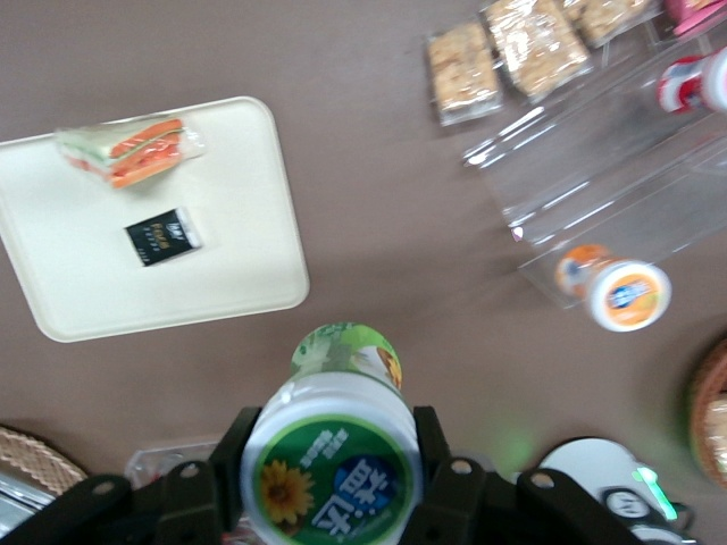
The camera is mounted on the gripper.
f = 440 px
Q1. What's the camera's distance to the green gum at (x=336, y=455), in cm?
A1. 12.1 cm

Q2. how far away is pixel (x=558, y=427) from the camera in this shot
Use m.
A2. 0.633 m

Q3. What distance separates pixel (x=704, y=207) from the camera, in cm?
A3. 54.1 cm

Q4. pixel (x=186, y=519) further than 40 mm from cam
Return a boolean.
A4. true

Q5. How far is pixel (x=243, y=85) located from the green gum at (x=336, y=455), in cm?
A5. 49.9 cm

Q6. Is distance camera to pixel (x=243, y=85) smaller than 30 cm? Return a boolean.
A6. false

